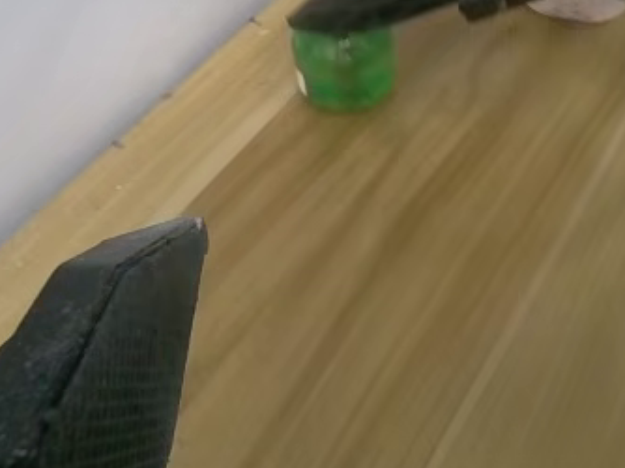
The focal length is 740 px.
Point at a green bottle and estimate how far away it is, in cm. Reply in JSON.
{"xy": [343, 72], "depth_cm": 30.6}
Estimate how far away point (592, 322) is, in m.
0.25
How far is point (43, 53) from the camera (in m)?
0.28
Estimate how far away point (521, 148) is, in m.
0.30
